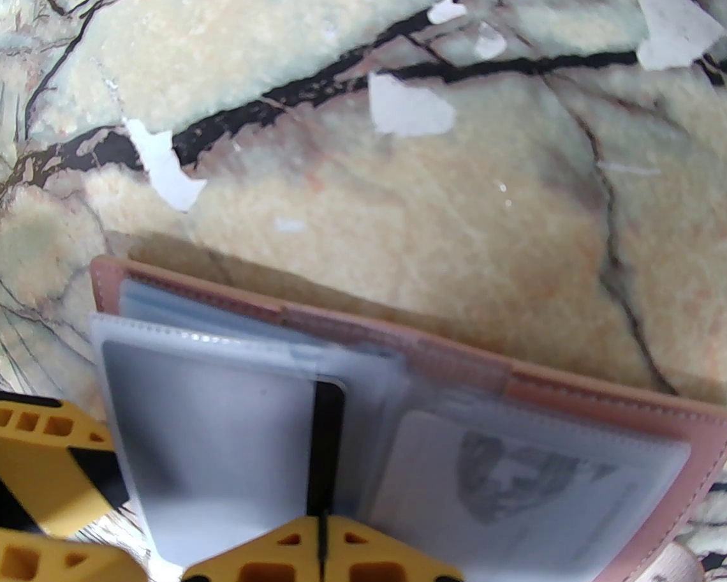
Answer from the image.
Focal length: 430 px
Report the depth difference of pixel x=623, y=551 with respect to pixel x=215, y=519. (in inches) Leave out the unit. -1.0
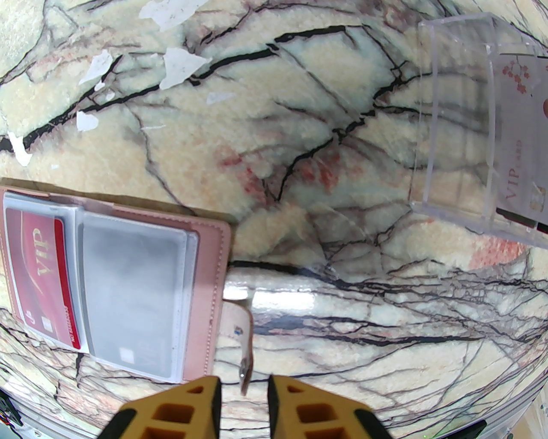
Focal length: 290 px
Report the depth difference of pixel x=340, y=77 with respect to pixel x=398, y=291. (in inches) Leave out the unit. -0.9
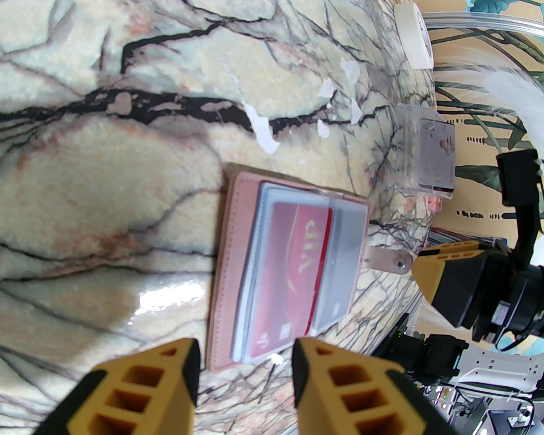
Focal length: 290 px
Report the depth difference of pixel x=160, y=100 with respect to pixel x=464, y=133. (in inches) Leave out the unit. -16.9
